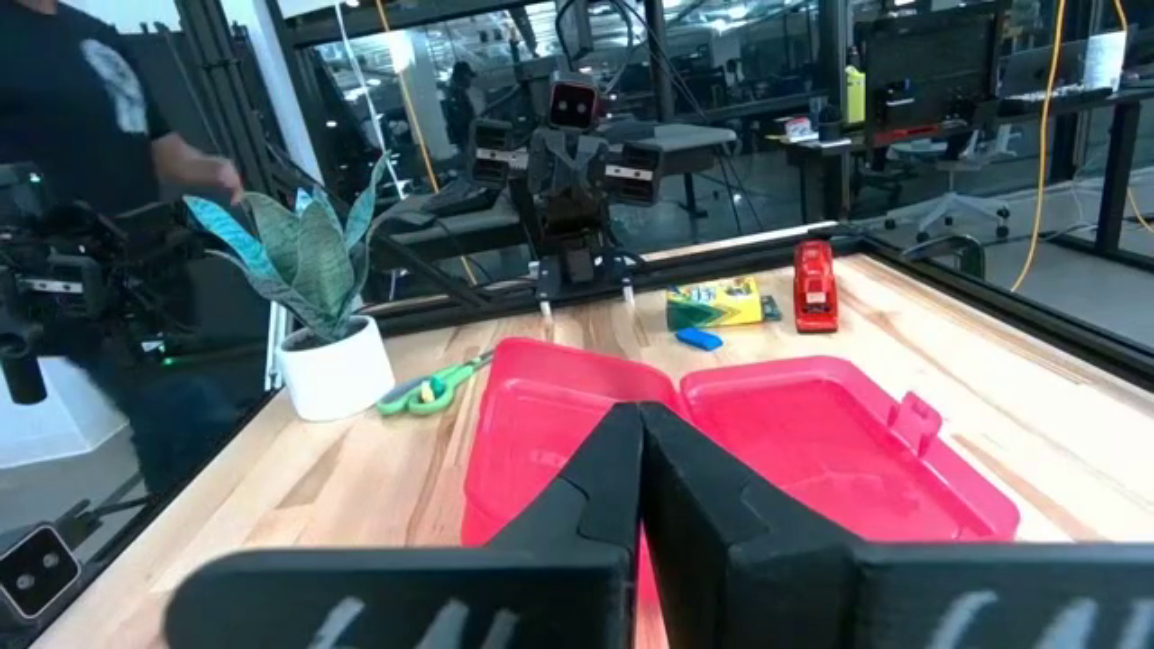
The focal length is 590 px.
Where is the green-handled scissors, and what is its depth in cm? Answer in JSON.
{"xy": [402, 399], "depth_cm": 54.9}
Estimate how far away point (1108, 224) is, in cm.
284.6
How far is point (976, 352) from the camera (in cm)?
47.6
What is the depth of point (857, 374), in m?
0.457
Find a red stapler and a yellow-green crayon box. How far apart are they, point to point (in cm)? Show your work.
Red stapler: at (815, 285), depth ≈ 59.2 cm
Yellow-green crayon box: at (718, 303), depth ≈ 61.2 cm
Difference in the image plane ≈ 9.6 cm
Depth difference = 61.2 - 59.2 = 2.0 cm
Total distance = √(difference in the image plane² + depth difference²) = √(9.6² + 2.0²) = 9.8 cm
